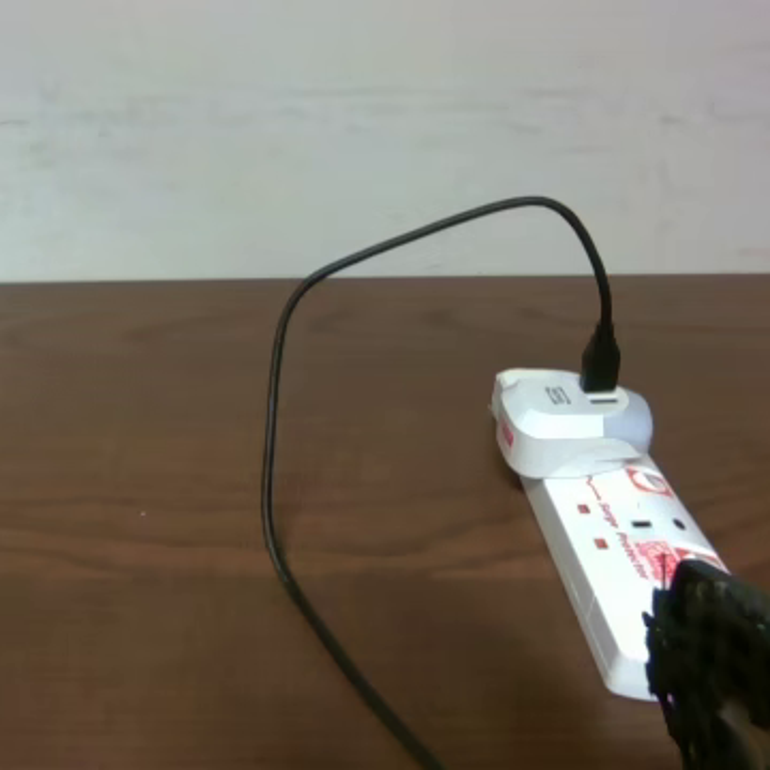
Which sideways move, left or right, lines the gripper up with the black plug at (599, 362)?
right
would moving the white adapter at (572, 435) left put more distance between it and the gripper?
no
